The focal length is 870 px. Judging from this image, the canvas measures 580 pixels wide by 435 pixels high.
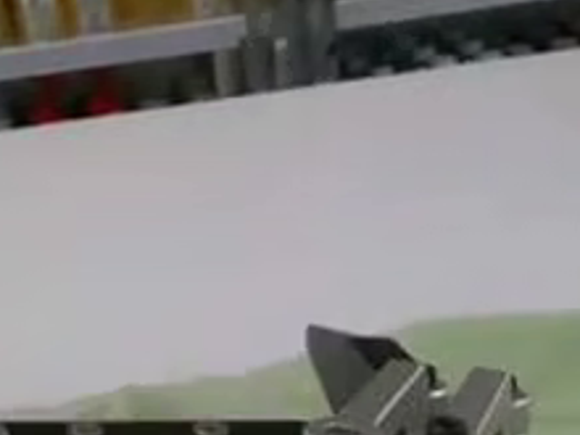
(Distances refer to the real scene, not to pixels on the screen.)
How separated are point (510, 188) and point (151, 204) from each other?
180 millimetres

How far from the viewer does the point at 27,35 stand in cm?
105.8

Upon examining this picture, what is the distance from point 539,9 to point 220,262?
1.233m

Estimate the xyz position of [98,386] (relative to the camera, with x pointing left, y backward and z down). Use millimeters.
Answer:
(72, -325, 63)

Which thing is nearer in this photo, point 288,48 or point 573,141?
point 573,141

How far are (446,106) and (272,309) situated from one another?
0.829 ft

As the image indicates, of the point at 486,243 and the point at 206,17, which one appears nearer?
the point at 486,243

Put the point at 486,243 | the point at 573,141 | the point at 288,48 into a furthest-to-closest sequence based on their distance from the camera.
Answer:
1. the point at 288,48
2. the point at 573,141
3. the point at 486,243

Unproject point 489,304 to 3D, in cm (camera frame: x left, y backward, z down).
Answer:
(-7.5, -37.5, 3.3)

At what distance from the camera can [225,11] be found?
1.112 m

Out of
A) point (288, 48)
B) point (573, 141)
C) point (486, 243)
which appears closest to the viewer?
point (486, 243)

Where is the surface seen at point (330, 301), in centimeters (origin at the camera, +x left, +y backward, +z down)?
(-1.5, -37.7, 3.4)

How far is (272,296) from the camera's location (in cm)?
38.1

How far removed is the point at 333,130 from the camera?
1.796 ft

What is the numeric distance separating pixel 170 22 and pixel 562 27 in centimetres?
70.1

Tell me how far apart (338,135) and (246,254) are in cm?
15.3

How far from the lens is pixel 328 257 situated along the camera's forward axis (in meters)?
0.410

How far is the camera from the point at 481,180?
479mm

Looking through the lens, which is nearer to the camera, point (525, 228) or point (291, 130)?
point (525, 228)

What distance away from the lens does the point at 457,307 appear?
37.3 cm

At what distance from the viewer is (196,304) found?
377 mm

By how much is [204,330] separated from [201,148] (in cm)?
19.2

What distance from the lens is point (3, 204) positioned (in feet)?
1.523
